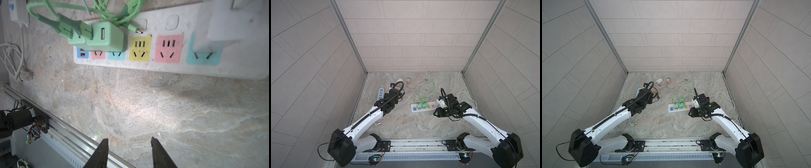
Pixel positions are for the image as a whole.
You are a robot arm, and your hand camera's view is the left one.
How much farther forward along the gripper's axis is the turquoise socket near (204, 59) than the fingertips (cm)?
5.7 cm
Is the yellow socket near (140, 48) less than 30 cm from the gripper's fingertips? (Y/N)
Y
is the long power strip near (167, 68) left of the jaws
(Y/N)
N
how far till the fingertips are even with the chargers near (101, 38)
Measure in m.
0.072 m
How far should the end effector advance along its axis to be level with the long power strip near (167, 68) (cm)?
7.2 cm
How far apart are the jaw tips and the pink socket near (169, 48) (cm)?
12.4 cm
